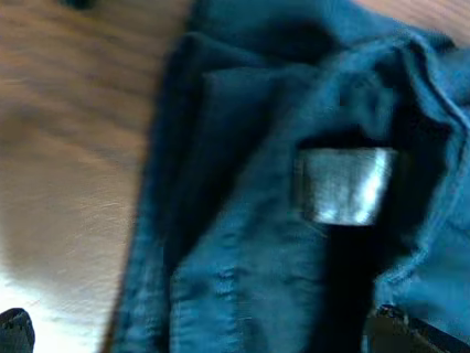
Does the TCP fall short of the navy cloth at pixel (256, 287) after 3.3 centimeters along its heading? Yes or no?
yes

lateral offset of the navy cloth from the gripper fingers in centimetres?
right by 2.8 centimeters

